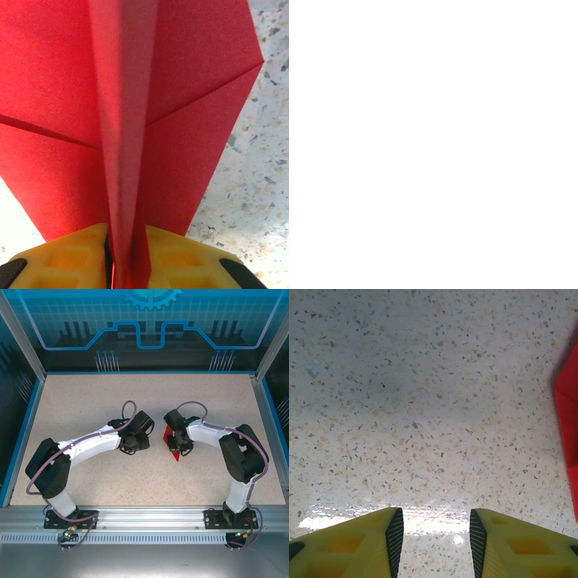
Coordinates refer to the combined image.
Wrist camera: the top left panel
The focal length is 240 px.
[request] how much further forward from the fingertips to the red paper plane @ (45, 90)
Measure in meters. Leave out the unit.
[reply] 0.01
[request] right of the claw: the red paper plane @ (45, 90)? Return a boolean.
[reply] False
